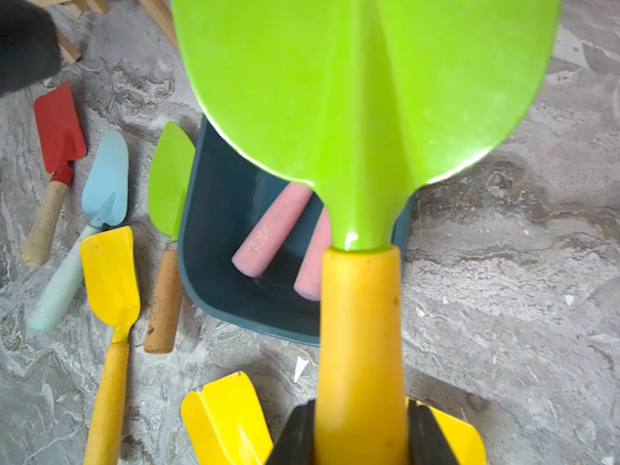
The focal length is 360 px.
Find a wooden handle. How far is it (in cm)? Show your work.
Pixel: (40, 237)
Edge pixels: (30, 265), (58, 182)
Apparent size = √((58 - 30)² + (265 - 182)²) = 88 px
Physical size ≈ 8.9 cm
Distance = focal length · physical size / apparent size = 360 · 8.9 / 88 = 36.4 cm
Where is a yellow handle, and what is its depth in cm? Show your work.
Pixel: (361, 442)
Edge pixels: (317, 396), (404, 396)
Apparent size = 404 - 317 = 87 px
Physical size ≈ 1.8 cm
Distance = focal length · physical size / apparent size = 360 · 1.8 / 87 = 7.4 cm
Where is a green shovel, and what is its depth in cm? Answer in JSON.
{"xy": [365, 18], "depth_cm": 7.2}
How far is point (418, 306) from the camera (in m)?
0.263
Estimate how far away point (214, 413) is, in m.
0.292
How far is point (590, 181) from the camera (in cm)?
23.7
